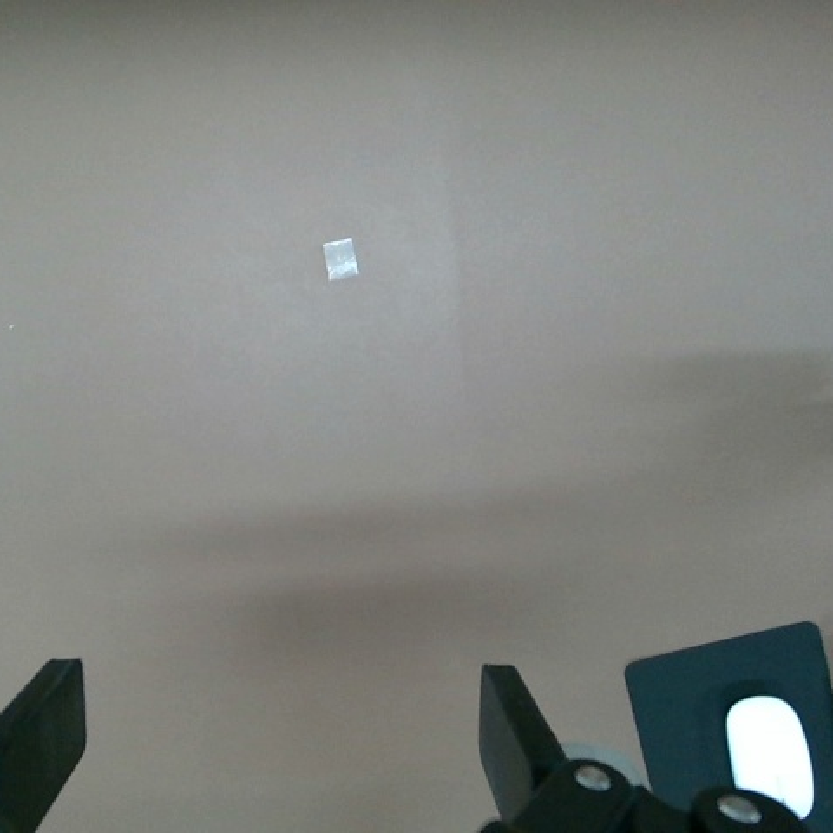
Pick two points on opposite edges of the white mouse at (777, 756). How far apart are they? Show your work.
True size ≈ 6.2 cm
Opposite edges: (730, 764), (809, 752)
Size in the image = sqrt((809 - 730)^2 + (764 - 752)^2) = 80 px
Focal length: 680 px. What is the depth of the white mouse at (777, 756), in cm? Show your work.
Depth = focal length * true size / size in the image = 680 * 6.2 / 80 = 52.7 cm
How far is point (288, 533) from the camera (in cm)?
56.4
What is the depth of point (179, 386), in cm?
55.8
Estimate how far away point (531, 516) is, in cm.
55.3
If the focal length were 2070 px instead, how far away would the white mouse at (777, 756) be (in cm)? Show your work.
Depth = focal length * true size / size in the image = 2070 * 6.2 / 80 = 160.4 cm
